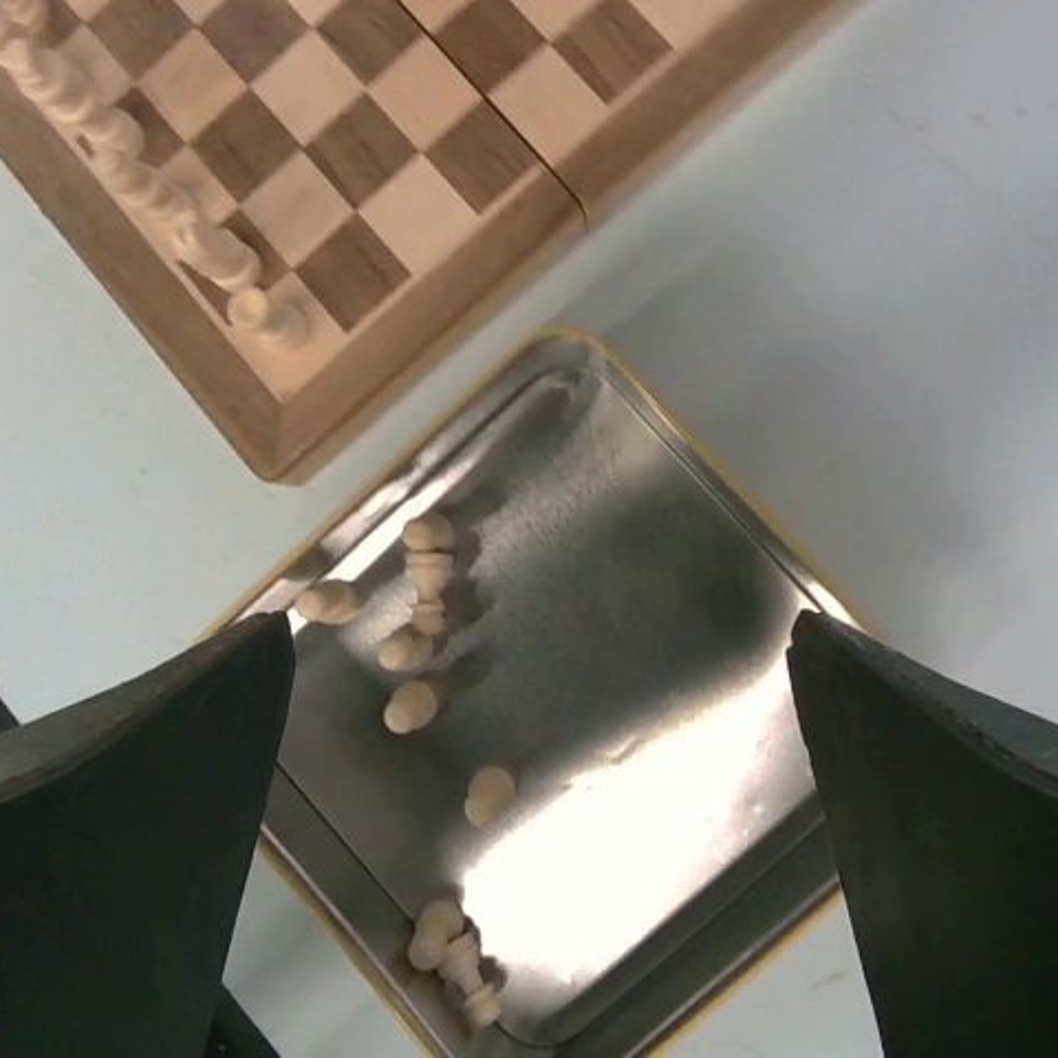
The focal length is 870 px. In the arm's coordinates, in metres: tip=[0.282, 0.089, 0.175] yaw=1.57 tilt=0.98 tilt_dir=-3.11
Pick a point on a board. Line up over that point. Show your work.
Board: pixel (406, 155)
Spot straight below the gripper: (571, 620)
Gap right in the image ≈ -0.053 m
Gap up in the image ≈ 0.158 m
Image right, in the arm's axes = (cos(yaw), sin(yaw)) = (cos(1.57), sin(1.57)) = (0.001, 1.000)
Image up, in the arm's axes = (-sin(yaw), cos(yaw)) = (-1.000, 0.001)
Move = gap right × image right + gap up × image up = -0.053 × (0.001, 1.000) + 0.158 × (-1.000, 0.001) = (-0.158, -0.053) m
Goal = tip + move = (0.282, 0.089) + (-0.158, -0.053) = (0.124, 0.036) m
Distance to move = √((-0.158)² + (-0.053)²) = 0.167 m
Lined up before moving (within 0.02 m)? 0.167 ≥ 0.02, so no
